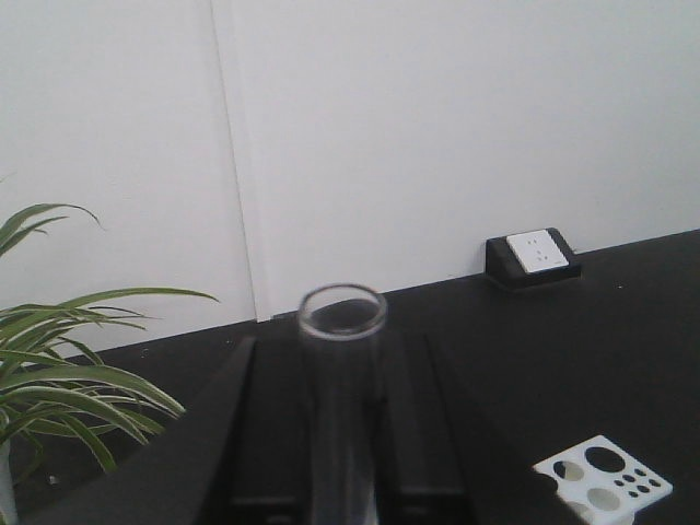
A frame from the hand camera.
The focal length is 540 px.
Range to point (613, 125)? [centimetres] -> about 101.2 cm
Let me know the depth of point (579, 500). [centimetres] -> about 41.6 cm
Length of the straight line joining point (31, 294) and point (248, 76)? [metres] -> about 0.447 m
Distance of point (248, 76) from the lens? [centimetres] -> about 78.7 cm
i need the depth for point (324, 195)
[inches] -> about 34.7 in
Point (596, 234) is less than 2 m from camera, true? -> yes
